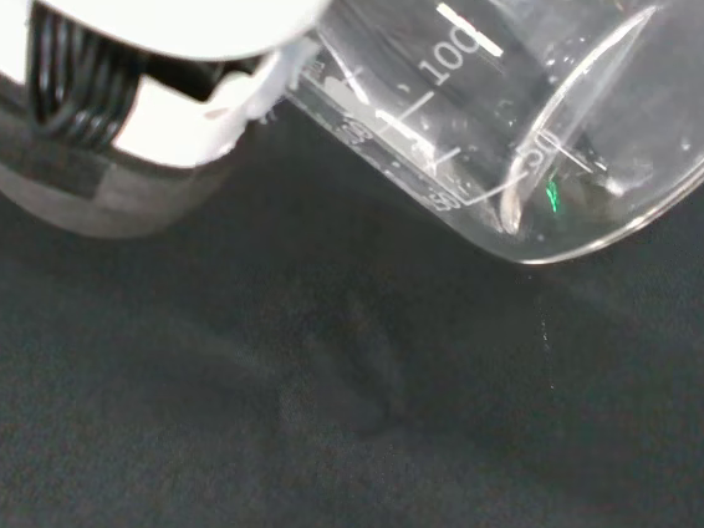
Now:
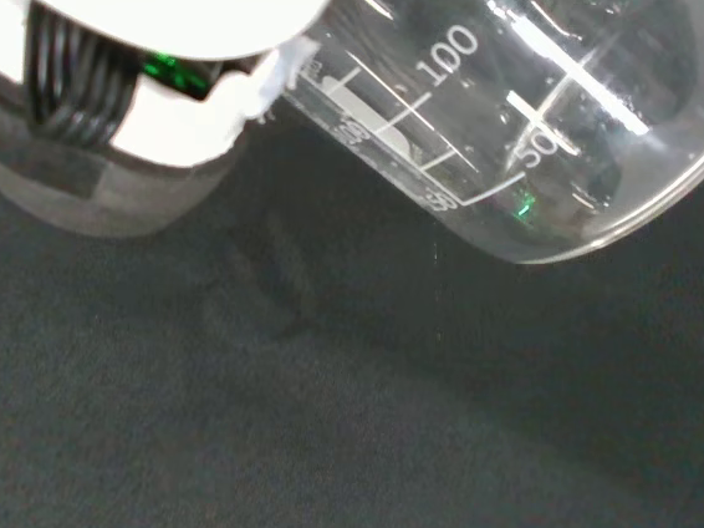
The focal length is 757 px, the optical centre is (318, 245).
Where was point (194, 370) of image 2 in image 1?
[273, 475]
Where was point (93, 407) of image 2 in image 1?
[164, 518]
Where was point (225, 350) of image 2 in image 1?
[307, 451]
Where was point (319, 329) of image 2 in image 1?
[413, 426]
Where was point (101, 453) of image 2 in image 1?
out of view
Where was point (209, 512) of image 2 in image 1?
out of view
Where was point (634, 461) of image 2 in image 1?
out of view
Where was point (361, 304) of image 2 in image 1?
[461, 396]
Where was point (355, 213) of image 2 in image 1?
[445, 292]
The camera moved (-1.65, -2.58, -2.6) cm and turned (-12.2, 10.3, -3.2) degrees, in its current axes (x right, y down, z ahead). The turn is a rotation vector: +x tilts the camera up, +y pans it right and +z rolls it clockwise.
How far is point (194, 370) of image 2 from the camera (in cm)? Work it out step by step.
In image 1: (273, 475)
Lens distortion: small
Corrected for the turn = (273, 475) rotated by (12.2, -10.3, 3.2) degrees = (129, 304)
Disparity in y = 304 - 370 = -66 px
Pixels from centre = 304 - 245 = 59 px
Depth = (focal length · move down - pixels from centre · move ahead) / disparity = (757 · (-2.58) - 59 · (-2.6)) / (-66) = (-1953.06 - (-153.4)) / (-66) = -1799.66 / (-66) = 27.3 cm
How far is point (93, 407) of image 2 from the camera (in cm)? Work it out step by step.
In image 1: (164, 518)
Lens distortion: small
Corrected for the turn = (164, 518) rotated by (12.2, -10.3, 3.2) degrees = (16, 343)
Disparity in x = 16 - 93 = -77 px
Pixels from centre = 16 - 318 = -302 px
Depth = (focal length · move right - pixels from centre · move ahead) / disparity = (757 · (-1.65) - (-302) · (-2.6)) / (-77) = (-1249.05 - 785.2) / (-77) = -2034.25 / (-77) = 26.4 cm
